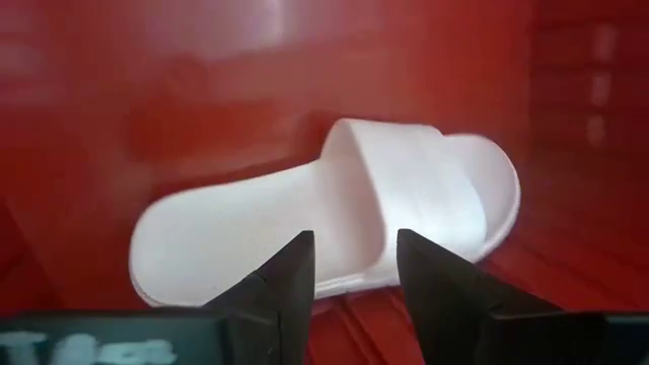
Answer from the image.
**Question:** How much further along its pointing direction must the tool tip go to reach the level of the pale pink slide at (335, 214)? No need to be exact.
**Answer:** Roughly 9 centimetres.

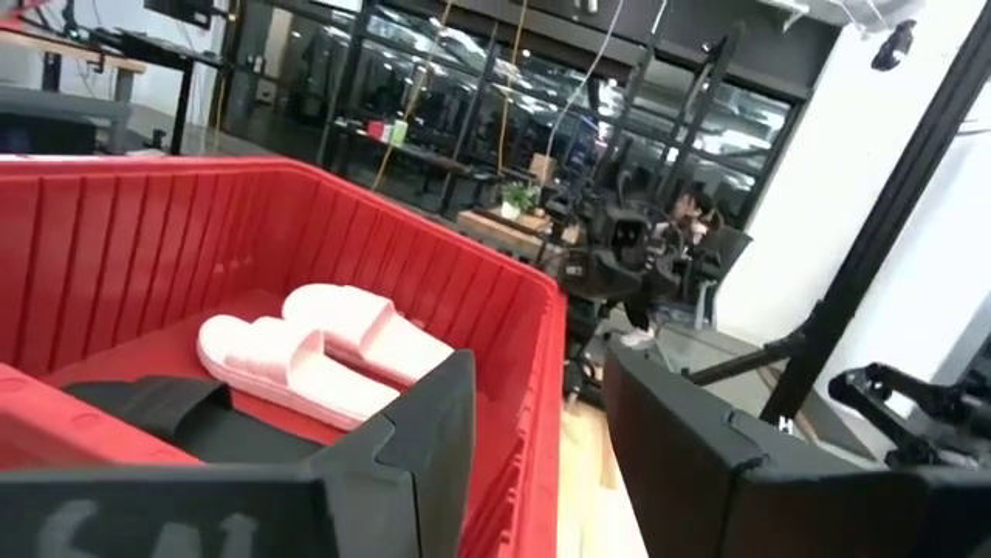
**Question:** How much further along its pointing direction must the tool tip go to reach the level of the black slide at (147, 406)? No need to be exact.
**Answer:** Roughly 25 centimetres.

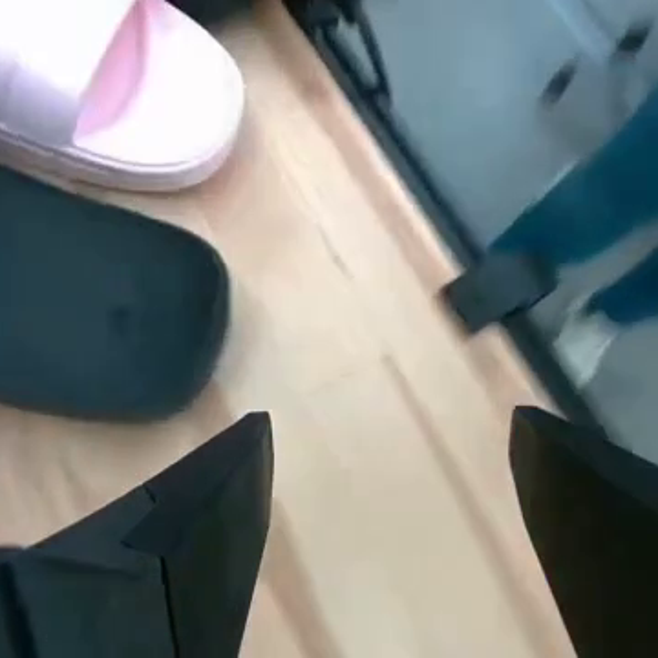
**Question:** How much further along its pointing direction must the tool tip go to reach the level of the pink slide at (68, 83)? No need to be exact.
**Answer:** Roughly 13 centimetres.

